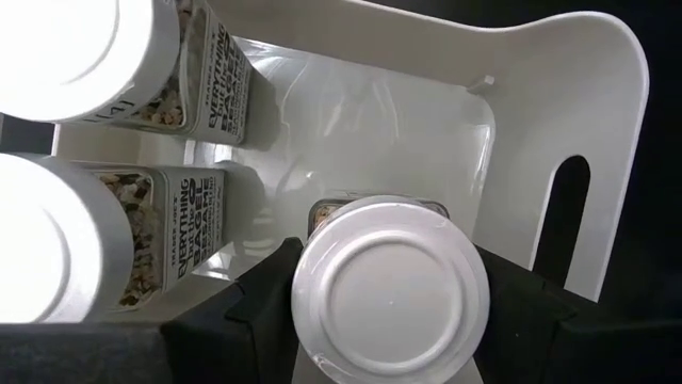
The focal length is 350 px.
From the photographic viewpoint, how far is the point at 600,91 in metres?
0.116

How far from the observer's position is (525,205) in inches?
5.90

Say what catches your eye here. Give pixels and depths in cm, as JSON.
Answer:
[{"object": "white-capped jar", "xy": [389, 288], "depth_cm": 7.4}, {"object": "white bin", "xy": [597, 96], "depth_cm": 11.8}]

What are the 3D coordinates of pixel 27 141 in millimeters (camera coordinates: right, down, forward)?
(-165, -28, 178)

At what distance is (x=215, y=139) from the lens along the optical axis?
0.443 ft

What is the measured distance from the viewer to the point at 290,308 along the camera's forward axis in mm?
80

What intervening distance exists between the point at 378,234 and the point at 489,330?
0.114ft

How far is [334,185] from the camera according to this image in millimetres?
184

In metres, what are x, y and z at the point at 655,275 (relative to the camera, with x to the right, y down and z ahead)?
(0.184, 0.047, 0.201)

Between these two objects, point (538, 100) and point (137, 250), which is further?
point (538, 100)

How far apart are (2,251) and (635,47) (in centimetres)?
17.0

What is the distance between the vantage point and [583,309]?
0.061m

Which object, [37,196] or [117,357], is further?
[37,196]

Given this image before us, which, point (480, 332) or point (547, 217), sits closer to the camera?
point (480, 332)

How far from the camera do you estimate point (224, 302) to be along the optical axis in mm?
65

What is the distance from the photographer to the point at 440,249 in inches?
2.92

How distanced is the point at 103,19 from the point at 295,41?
11.0 centimetres

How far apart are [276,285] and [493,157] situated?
0.148 meters
